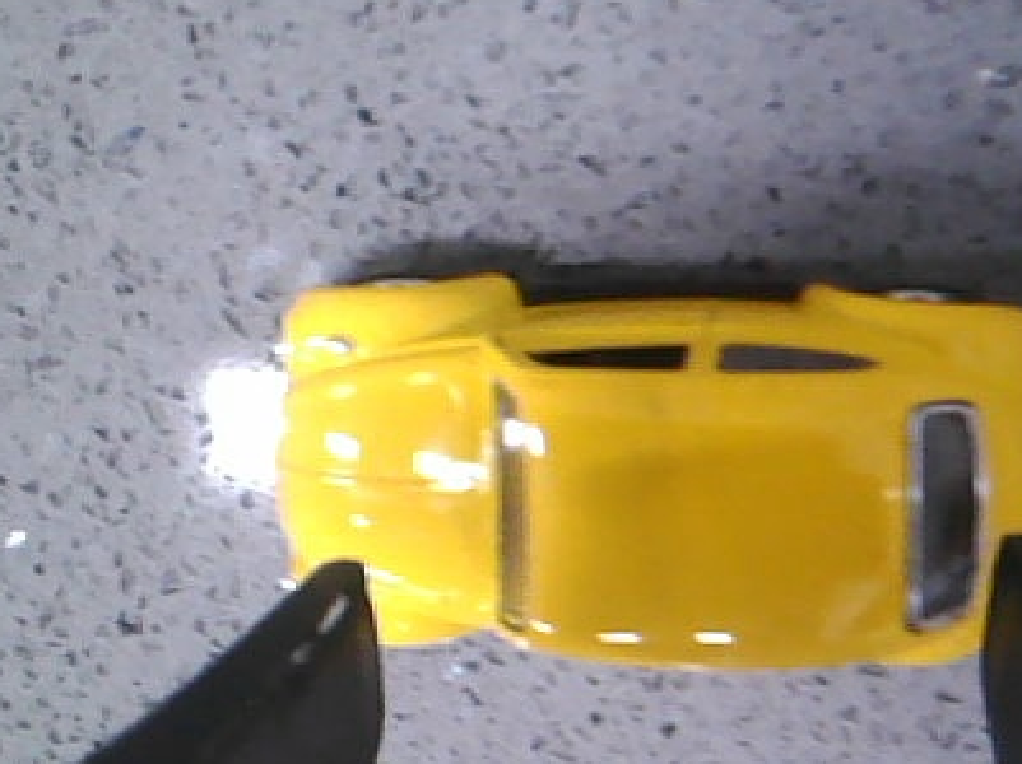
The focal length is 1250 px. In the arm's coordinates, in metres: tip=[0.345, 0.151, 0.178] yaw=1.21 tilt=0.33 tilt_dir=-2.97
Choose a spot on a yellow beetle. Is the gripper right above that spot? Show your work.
Yellow beetle: at (658, 482)
Going straight down, the gripper lands at: (744, 564)
Offset right in the image ~ -0.010 m
Offset up in the image ~ 0.010 m
Image right, in the arm's axes = (cos(yaw), sin(yaw)) = (cos(1.21), sin(1.21)) = (0.353, 0.936)
Image up, in the arm's axes = (-sin(yaw), cos(yaw)) = (-0.936, 0.353)
Move = offset right * image right + offset up * image up = -0.010 * (0.353, 0.936) + 0.010 * (-0.936, 0.353) = (-0.013, -0.006) m
Goal = tip + move = (0.345, 0.151) + (-0.013, -0.006) = (0.332, 0.145) m
Distance to move = sqrt((-0.013)**2 + (-0.006)**2) = 0.014 m
Lined up (within 0.02 m)? 0.014 < 0.02, so yes
